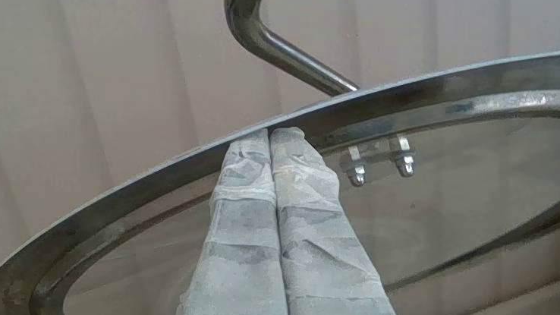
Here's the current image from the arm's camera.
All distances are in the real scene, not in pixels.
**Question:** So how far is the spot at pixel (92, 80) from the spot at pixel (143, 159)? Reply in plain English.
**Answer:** The spot at pixel (143, 159) lies at a distance from the spot at pixel (92, 80) of about 7.2 centimeters.

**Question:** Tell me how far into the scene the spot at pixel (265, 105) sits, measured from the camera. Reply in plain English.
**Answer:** The distance from the camera to the spot at pixel (265, 105) comes out to 40.5 centimeters.

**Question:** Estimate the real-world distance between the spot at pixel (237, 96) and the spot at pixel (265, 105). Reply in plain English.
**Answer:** The estimated distance from the spot at pixel (265, 105) to the spot at pixel (237, 96) is 2.6 centimeters.

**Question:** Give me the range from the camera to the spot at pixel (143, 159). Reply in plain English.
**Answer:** By my estimate, the spot at pixel (143, 159) is 38.3 centimeters from the camera.

